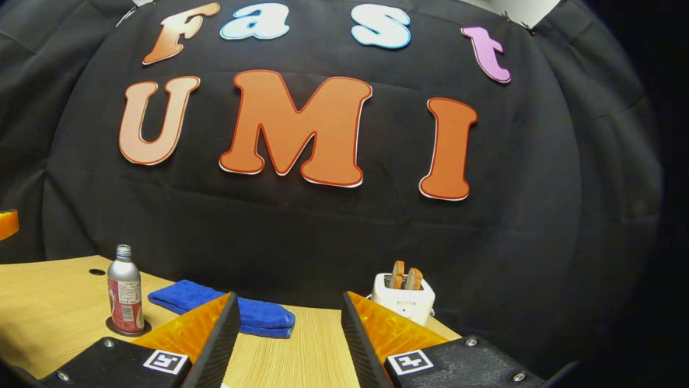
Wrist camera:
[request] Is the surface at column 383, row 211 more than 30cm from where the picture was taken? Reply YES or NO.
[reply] YES
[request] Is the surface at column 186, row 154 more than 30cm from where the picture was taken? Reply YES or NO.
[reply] YES
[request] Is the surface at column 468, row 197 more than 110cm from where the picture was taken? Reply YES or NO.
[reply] NO
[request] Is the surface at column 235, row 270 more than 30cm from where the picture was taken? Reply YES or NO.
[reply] YES
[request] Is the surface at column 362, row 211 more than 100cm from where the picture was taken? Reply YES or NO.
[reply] NO
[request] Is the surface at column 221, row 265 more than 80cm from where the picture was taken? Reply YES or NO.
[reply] NO
